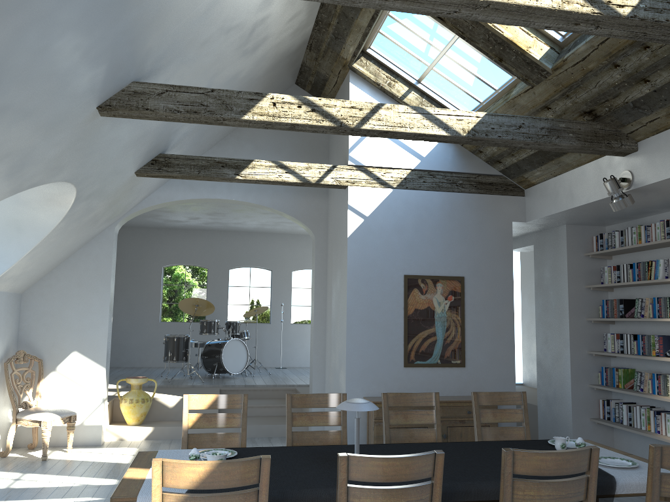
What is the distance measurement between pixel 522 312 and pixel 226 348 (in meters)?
5.22

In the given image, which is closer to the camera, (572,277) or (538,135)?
(538,135)

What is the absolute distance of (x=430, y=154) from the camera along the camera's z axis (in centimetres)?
691

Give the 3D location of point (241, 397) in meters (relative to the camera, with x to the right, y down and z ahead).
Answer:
(-0.69, 1.08, 4.28)

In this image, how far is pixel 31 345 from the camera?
7000mm

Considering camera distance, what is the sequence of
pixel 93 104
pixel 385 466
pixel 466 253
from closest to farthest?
pixel 385 466 → pixel 93 104 → pixel 466 253

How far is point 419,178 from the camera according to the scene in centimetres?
686

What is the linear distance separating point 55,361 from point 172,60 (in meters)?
4.31

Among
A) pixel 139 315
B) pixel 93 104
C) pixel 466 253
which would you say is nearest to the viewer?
pixel 93 104

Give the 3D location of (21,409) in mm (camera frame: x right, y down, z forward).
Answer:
(-3732, 1887, 6902)

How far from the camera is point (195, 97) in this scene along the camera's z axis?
4.46 m

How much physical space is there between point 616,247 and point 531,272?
321 centimetres

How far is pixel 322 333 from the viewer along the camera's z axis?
7.70 m

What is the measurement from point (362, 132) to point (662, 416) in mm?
4289

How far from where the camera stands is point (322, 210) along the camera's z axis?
7885 mm

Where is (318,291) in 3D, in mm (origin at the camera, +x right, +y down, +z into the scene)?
(-214, 546, 7751)

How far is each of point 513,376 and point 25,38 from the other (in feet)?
19.3

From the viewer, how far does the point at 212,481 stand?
228 centimetres

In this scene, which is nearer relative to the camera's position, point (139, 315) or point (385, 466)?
point (385, 466)

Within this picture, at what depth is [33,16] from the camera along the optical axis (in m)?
2.96

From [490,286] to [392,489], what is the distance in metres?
4.76

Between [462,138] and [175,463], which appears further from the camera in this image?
[462,138]

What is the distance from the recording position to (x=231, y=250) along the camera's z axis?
41.7ft
